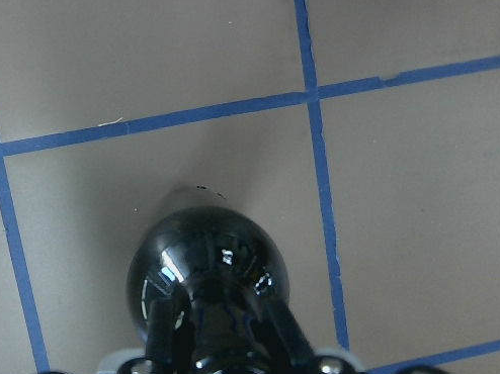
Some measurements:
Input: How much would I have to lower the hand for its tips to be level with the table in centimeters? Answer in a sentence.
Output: The fingertips are 20.3 cm off the table.
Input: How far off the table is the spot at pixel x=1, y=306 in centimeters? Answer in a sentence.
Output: Relative to the table, the height of the spot at pixel x=1, y=306 is 0.0 cm.
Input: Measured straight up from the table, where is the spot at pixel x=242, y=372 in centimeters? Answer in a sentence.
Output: The spot at pixel x=242, y=372 is 24.0 cm above the table.
